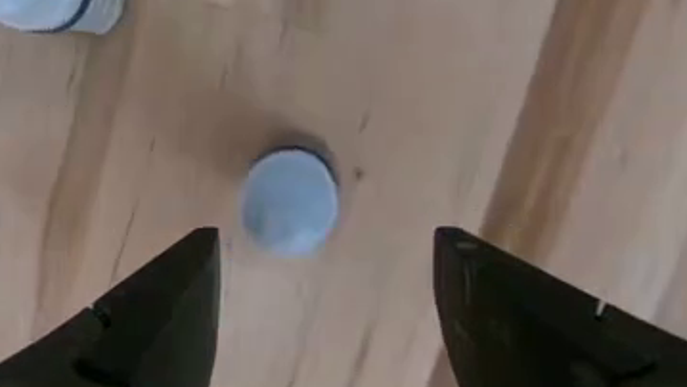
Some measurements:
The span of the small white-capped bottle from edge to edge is 17mm.
